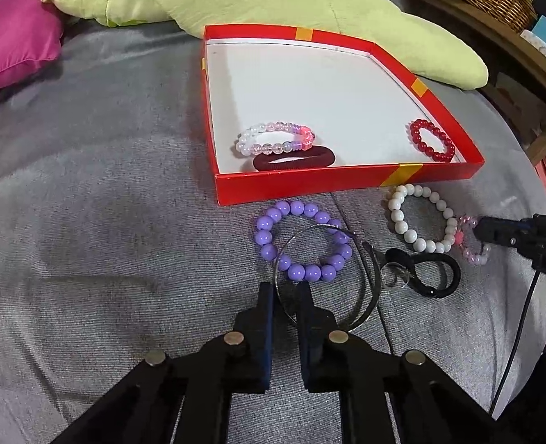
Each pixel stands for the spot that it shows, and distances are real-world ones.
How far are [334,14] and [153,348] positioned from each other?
42.6cm

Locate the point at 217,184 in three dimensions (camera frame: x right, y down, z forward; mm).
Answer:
(-31, -20, 135)

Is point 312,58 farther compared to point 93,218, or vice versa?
point 312,58

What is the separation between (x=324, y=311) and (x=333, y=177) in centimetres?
8.9

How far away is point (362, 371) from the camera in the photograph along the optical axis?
2.40 inches

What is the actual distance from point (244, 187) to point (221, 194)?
1.4cm

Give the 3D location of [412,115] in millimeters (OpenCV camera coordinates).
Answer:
(162, -125, 241)

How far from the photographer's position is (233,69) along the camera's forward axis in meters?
0.23

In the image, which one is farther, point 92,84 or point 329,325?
point 92,84

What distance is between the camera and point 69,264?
0.11 m

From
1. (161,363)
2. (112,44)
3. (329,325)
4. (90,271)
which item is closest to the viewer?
(161,363)

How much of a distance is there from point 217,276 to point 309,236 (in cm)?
5.9

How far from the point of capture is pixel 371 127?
0.689 ft

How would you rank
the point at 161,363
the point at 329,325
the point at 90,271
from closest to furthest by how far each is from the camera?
1. the point at 161,363
2. the point at 329,325
3. the point at 90,271

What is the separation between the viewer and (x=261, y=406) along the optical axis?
0.10 meters

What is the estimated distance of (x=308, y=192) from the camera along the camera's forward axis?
0.16 m

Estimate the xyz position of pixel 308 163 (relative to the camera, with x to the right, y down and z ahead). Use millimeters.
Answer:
(23, -39, 161)

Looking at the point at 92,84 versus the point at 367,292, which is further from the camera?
the point at 92,84

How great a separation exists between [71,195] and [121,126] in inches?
2.89

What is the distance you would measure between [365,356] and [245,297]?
0.234 feet

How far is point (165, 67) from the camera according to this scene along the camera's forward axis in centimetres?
23.0

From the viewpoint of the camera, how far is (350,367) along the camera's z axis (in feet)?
0.21

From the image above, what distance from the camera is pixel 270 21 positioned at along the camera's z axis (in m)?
0.26
